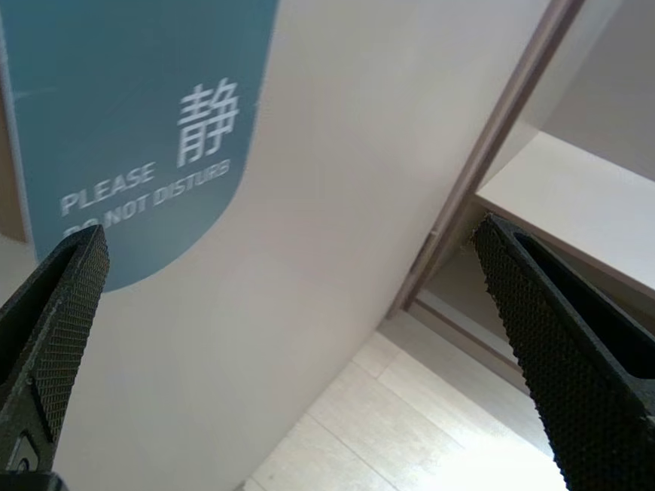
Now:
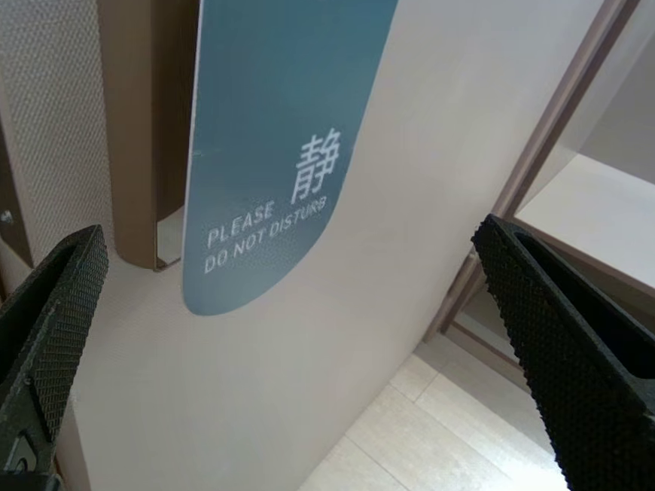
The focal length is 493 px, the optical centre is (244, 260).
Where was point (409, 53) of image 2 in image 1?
[345, 12]
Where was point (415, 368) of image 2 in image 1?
[379, 345]
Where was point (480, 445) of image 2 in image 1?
[439, 419]
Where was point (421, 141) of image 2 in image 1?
[368, 112]
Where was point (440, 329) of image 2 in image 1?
[403, 306]
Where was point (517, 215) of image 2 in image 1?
[479, 192]
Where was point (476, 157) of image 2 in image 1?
[432, 131]
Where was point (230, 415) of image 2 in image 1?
[170, 396]
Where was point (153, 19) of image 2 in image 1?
out of view
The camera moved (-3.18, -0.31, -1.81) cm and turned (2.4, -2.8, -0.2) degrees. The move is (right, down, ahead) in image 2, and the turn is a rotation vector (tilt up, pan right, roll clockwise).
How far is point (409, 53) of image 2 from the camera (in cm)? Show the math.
Same point in image 1: (345, 12)
Lens distortion: small
Without the rotation = (345, 12) rotated by (-2.4, 2.8, 0.2) degrees = (369, 35)
Disparity in x = 369 - 409 = -40 px
Pixels from centre = 369 - 244 = 125 px
Depth = (focal length * move right - pixels from centre * move ahead) / disparity = (493 * (-3.18) - 125 * (-1.81)) / (-40) = (-1567.74 - (-226.25)) / (-40) = -1341.49 / (-40) = 33.5 cm
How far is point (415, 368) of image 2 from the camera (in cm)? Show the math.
Same point in image 1: (379, 345)
Lens distortion: small
Without the rotation = (379, 345) rotated by (-2.4, 2.8, 0.2) degrees = (406, 368)
Disparity in x = 406 - 415 = -9 px, too small to triangulate
Depth ≈ 119.0 cm
